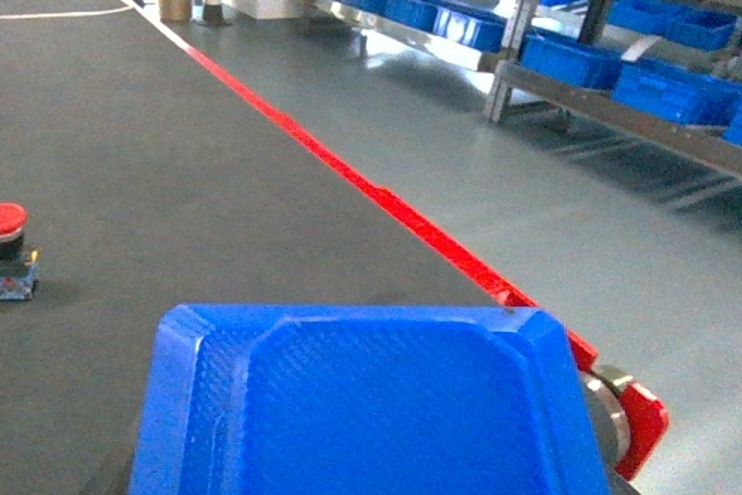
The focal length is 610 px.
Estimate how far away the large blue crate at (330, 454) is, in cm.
6.5
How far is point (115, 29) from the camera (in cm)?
129.0
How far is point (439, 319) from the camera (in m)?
0.070
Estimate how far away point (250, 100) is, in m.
0.978
